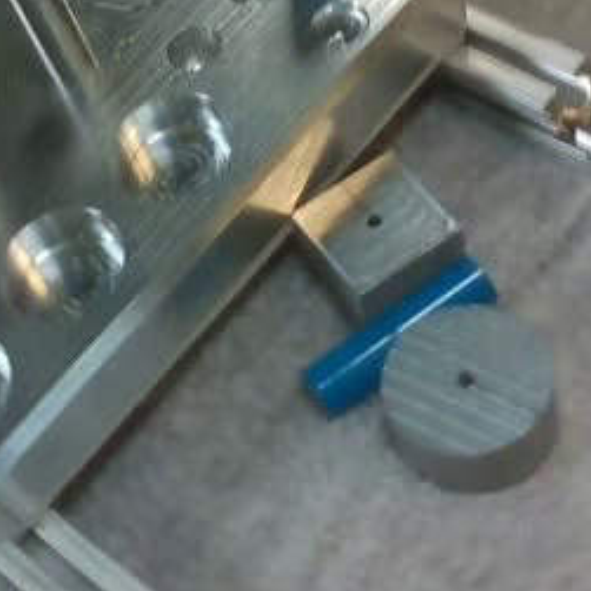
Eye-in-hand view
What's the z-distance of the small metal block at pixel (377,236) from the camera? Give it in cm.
45 centimeters.
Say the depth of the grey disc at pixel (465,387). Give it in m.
That's 0.42 meters.
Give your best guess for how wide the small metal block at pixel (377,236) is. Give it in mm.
The small metal block at pixel (377,236): about 43 millimeters.
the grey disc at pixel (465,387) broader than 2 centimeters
Yes
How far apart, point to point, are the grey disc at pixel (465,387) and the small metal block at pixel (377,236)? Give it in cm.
Somewhere around 6 centimeters.
